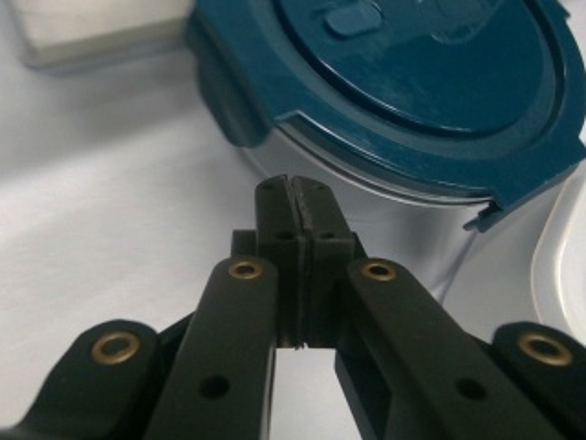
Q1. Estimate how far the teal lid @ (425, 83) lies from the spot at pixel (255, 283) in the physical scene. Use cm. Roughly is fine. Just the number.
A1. 10

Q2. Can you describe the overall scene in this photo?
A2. A black two-fingered gripper reaches in from the bottom of the view over a pale surface. Ahead of it is a round clear container with a dark teal lid. Part of a pale, blocky object shows at the top left, and a white curved-edged object sits at the right edge.

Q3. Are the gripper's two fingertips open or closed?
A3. Closed together

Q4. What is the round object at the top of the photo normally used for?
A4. It is normally used for storing food.

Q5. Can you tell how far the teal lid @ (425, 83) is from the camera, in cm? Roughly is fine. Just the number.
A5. 13

